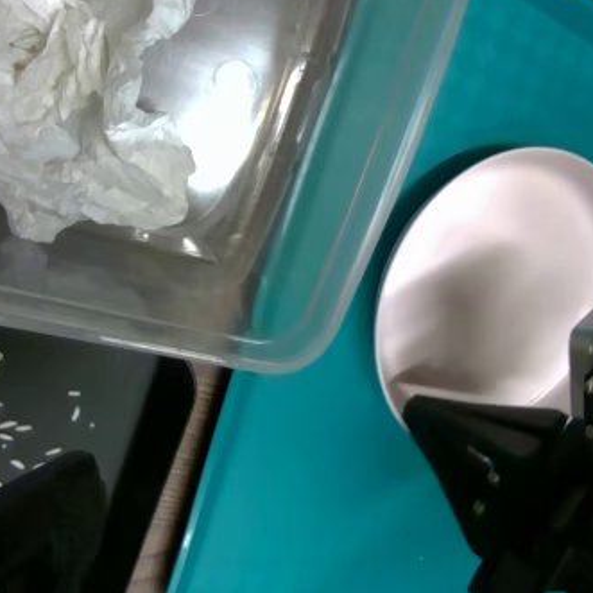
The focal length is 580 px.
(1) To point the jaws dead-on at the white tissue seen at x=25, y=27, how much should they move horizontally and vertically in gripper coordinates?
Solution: 10.7cm left / 6.3cm up
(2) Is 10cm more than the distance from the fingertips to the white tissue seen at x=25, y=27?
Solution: no
